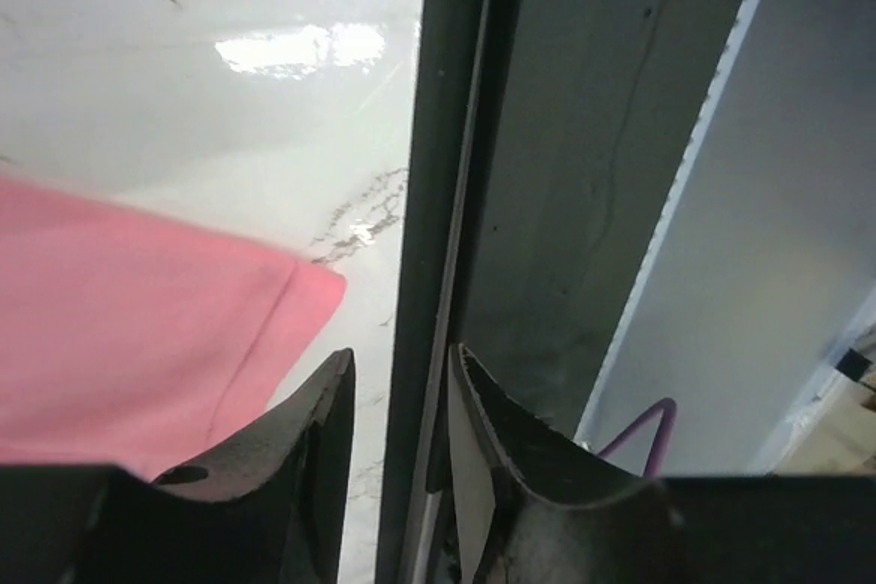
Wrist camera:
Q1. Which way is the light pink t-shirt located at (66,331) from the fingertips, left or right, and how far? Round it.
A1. Left by 11 cm

